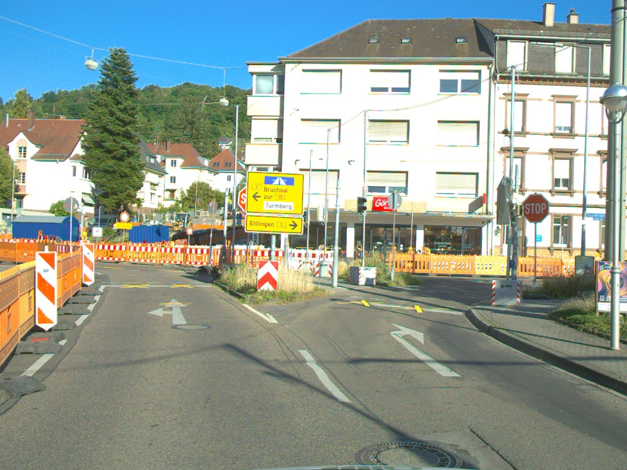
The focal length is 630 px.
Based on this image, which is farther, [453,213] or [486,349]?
[453,213]

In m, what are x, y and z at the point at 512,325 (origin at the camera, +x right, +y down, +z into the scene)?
(3.71, 1.61, 11.68)

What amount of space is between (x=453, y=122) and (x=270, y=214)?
2260cm

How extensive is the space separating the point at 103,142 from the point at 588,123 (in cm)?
6011

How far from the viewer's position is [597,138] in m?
37.7

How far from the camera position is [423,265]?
3199 centimetres

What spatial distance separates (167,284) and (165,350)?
1301 centimetres

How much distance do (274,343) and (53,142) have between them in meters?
79.3

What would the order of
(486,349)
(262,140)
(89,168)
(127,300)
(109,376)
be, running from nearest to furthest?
(109,376) < (486,349) < (127,300) < (262,140) < (89,168)

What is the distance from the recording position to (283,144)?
39.5 m

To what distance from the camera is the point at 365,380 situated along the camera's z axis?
7.26m

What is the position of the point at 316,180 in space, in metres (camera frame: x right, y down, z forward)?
(0.19, -3.24, 39.37)

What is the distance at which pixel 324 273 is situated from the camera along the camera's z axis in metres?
26.9

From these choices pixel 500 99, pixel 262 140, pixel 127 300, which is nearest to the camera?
pixel 127 300

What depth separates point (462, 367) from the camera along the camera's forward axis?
8.24 m

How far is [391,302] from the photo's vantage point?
55.6 feet

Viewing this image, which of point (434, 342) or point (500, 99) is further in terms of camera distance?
point (500, 99)

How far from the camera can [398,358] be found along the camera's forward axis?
891 centimetres

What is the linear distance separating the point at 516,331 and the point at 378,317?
3530 millimetres

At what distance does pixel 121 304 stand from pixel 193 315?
9.86 feet

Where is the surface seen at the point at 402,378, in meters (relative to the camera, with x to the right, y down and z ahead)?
(1.08, 1.65, 7.64)

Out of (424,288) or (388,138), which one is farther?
(388,138)

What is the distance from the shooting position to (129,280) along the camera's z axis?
76.4 feet
